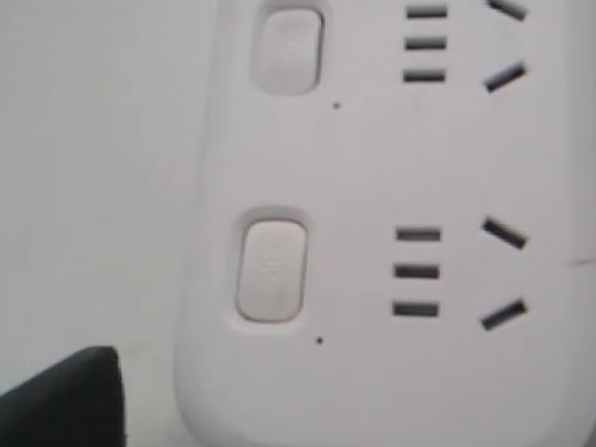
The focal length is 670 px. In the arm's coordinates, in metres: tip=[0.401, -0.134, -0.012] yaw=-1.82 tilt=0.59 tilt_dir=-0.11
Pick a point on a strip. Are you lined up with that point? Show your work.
Strip: at (395, 367)
Going straight down, the gripper lands at: (388, 419)
Gap right in the picture ≈ 0.002 m
Gap up in the picture ≈ 0.008 m
Picture right, in the arm's axes = (cos(yaw), sin(yaw)) = (cos(-1.82), sin(-1.82)) = (-0.247, -0.969)
Picture up, in the arm's axes = (-sin(yaw), cos(yaw)) = (0.969, -0.247)
Move = gap right × picture right + gap up × picture up = 0.002 × (-0.247, -0.969) + 0.008 × (0.969, -0.247) = (0.007, -0.004) m
Goal = tip + move = (0.401, -0.134) + (0.007, -0.004) = (0.408, -0.138) m
Length of the move = √(0.007² + (-0.004)²) = 0.008 m
Lined up (within 0.02 m)? 0.008 < 0.02, so yes
